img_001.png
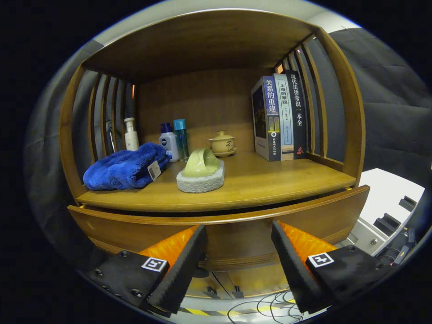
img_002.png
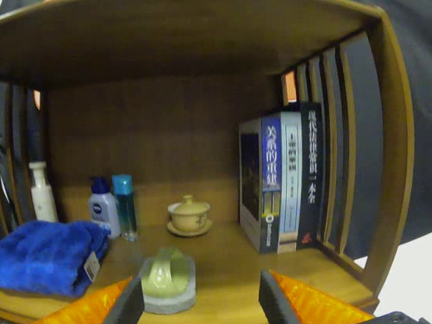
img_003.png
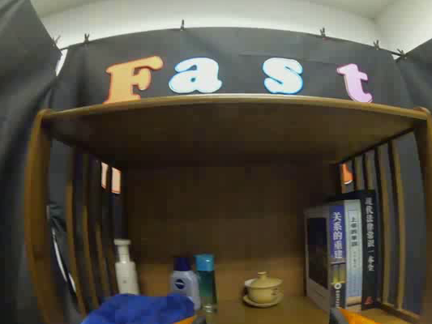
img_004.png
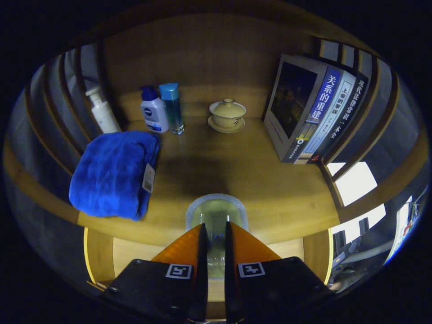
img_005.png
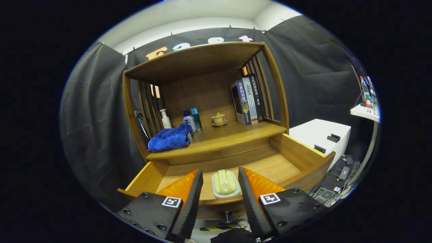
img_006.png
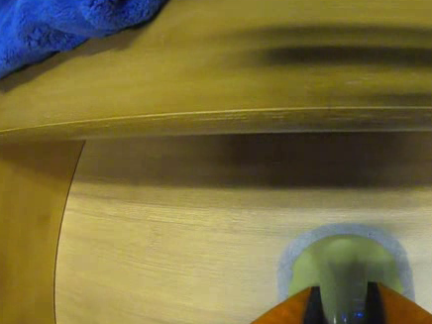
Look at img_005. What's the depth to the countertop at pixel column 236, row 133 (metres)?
From the lens, the countertop at pixel column 236, row 133 is about 0.454 m away.
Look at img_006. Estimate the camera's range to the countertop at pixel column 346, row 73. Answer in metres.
Looking through the camera, the countertop at pixel column 346, row 73 is about 0.098 m away.
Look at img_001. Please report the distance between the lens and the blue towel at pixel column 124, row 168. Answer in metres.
The range from the camera to the blue towel at pixel column 124, row 168 is 0.234 m.
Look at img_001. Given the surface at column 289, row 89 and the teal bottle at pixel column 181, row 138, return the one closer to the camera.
The nearer to the camera, of the surface at column 289, row 89 and the teal bottle at pixel column 181, row 138, is the surface at column 289, row 89.
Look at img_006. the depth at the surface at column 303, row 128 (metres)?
The camera sees the surface at column 303, row 128 at a depth of 0.102 m.
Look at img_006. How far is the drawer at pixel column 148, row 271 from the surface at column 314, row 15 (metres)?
In the real scene, the drawer at pixel column 148, row 271 and the surface at column 314, row 15 are separated by 0.216 m, point to point.
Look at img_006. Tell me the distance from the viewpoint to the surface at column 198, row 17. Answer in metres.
The surface at column 198, row 17 lies at roughly 0.146 m from the camera.
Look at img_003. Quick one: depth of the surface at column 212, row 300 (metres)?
The surface at column 212, row 300 appears at a camera distance of 0.517 m.
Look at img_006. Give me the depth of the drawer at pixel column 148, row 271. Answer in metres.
The camera's distance to the drawer at pixel column 148, row 271 comes out to 0.229 m.
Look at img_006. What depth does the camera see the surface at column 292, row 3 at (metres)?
The depth of the surface at column 292, row 3 is 0.130 m.
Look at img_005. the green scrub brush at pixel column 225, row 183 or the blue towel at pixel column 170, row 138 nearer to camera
Of the green scrub brush at pixel column 225, row 183 and the blue towel at pixel column 170, row 138, the camera is closer to the green scrub brush.
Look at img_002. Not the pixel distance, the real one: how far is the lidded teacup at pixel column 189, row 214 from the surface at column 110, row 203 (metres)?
Taking depth into account, the lidded teacup at pixel column 189, row 214 and the surface at column 110, row 203 are 0.163 m apart.
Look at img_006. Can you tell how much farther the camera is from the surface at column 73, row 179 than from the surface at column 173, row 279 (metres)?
How much farther the surface at column 73, row 179 is than the surface at column 173, row 279 from the camera: 0.086 m.
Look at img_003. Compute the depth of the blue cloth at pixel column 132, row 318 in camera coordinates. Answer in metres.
In camera coordinates, the blue cloth at pixel column 132, row 318 has a depth of 0.349 m.
